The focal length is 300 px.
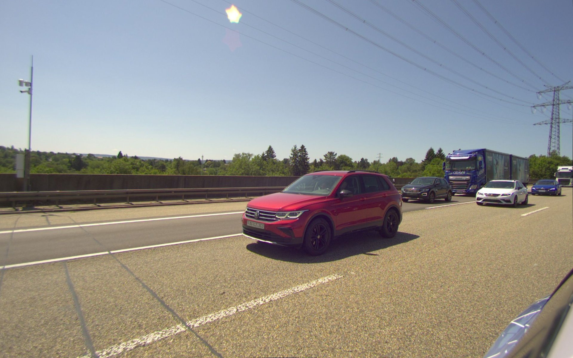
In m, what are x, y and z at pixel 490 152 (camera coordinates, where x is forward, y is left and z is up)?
(25.02, -17.54, 1.86)

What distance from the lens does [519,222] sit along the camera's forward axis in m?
9.82

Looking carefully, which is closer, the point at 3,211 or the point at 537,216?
the point at 3,211

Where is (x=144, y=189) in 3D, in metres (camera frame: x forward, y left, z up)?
(14.12, 6.59, -0.63)

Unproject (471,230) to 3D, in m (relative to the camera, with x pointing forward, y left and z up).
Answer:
(8.36, -5.35, -1.50)

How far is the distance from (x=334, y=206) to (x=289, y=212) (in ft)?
3.13

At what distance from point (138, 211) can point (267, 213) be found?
8369 mm

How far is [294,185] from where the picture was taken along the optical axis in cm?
730

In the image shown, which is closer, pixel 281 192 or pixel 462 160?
pixel 281 192

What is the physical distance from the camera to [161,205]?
13997 mm

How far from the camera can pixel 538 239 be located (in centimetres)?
717

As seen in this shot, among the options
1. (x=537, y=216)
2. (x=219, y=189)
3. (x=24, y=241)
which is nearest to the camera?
(x=24, y=241)

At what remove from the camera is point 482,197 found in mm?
16374

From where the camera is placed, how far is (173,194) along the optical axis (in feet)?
49.4

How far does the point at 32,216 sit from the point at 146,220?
4151mm

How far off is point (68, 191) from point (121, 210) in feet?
7.41

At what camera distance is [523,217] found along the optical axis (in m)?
11.3

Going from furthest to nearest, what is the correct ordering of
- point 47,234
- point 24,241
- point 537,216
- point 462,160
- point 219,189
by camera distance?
point 462,160
point 219,189
point 537,216
point 47,234
point 24,241

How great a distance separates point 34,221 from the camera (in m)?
9.27

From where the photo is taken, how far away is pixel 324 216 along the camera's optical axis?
609 cm

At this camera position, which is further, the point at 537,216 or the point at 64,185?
the point at 64,185

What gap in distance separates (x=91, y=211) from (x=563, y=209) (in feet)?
69.7

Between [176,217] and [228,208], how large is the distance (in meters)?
2.90
